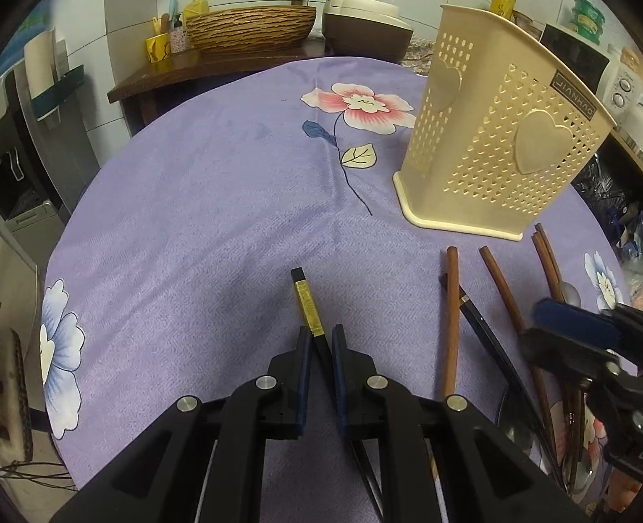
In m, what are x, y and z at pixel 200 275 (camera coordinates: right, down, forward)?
(-0.070, 0.008, 0.137)

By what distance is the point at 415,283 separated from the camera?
0.495 feet

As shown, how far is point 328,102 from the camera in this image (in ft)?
0.91

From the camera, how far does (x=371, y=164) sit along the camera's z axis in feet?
0.69

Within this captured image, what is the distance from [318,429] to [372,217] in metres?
0.14

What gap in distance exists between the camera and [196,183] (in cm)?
17.8

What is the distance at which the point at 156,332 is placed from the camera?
0.12 meters

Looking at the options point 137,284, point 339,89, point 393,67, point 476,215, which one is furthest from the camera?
point 393,67

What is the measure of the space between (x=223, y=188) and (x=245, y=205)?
0.03 metres

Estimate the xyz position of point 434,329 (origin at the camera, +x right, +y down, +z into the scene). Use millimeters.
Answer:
(66, 39, 136)

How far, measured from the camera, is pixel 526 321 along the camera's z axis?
5.70 inches

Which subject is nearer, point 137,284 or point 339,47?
point 137,284

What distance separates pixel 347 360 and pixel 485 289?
0.13m

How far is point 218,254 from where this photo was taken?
146 mm

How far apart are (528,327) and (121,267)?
292mm

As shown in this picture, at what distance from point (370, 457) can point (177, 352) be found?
11.0 centimetres

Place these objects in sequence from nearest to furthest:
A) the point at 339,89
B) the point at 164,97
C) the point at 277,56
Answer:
1. the point at 339,89
2. the point at 277,56
3. the point at 164,97

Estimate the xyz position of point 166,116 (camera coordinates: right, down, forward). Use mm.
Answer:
(-194, -184, 243)

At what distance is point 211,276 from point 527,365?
0.22 m

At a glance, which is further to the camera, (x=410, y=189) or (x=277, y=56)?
(x=277, y=56)

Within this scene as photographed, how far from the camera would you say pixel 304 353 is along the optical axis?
0.10 metres

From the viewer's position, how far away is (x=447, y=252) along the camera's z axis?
0.536 feet

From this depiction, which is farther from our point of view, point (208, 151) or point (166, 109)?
point (166, 109)
